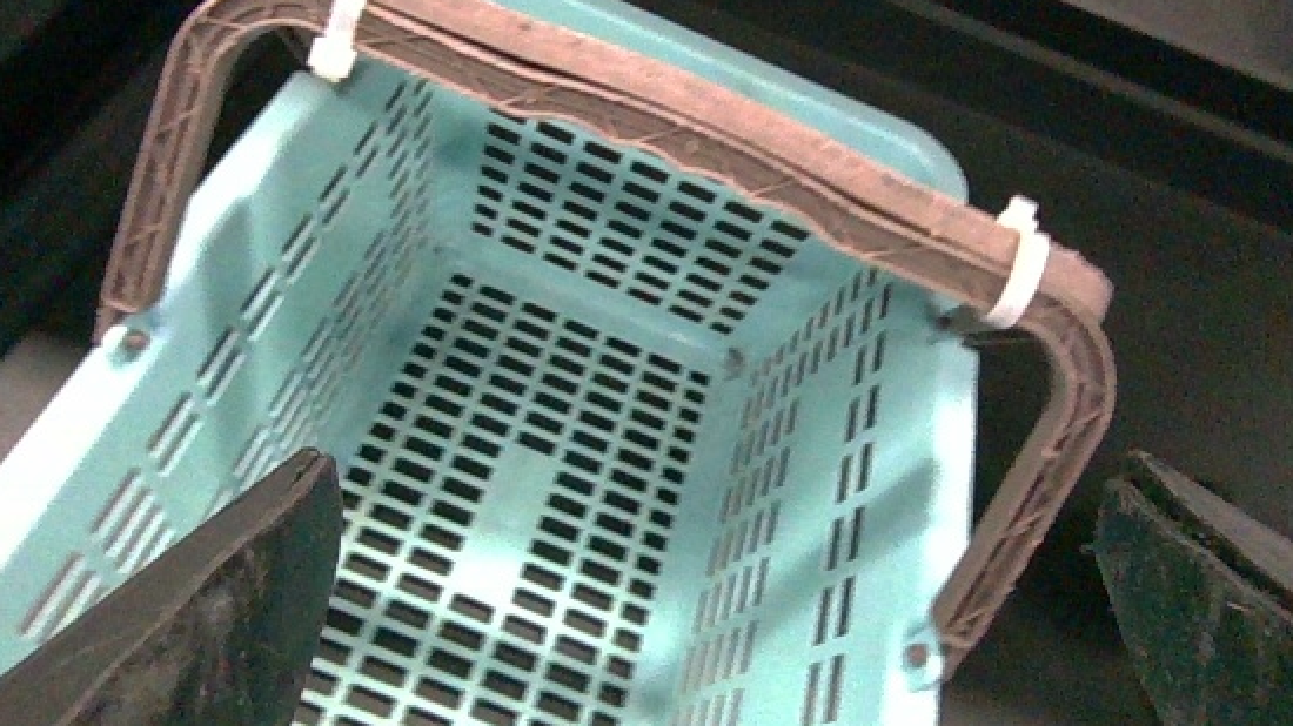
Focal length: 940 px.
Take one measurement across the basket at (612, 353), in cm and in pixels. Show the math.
Actual size ≈ 28.5 cm
Opposite edges: (105, 314), (947, 671)
Size in pixels = √((947 - 105)² + (671 - 314)²) = 915 px
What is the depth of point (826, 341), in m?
0.482
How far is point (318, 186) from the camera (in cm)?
37.5
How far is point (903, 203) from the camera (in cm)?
25.7
